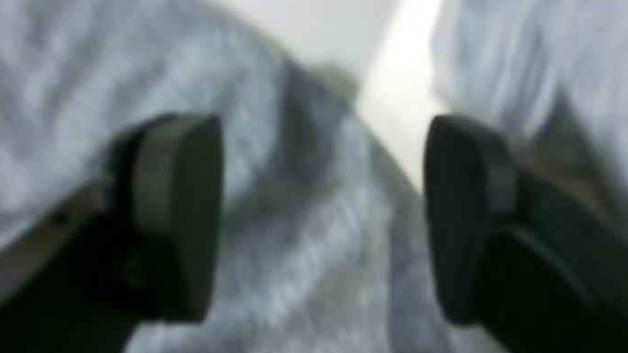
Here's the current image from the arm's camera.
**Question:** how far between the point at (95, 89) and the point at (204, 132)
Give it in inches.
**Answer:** roughly 3.9 in

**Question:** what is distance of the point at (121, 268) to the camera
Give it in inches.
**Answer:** The point at (121, 268) sits about 3.3 in away.

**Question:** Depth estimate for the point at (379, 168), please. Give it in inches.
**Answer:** Its depth is about 6.5 in.

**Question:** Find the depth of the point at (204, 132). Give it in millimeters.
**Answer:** The camera is 98 mm from the point at (204, 132).

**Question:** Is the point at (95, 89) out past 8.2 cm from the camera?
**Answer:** Yes

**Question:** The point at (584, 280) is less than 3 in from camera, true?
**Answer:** Yes

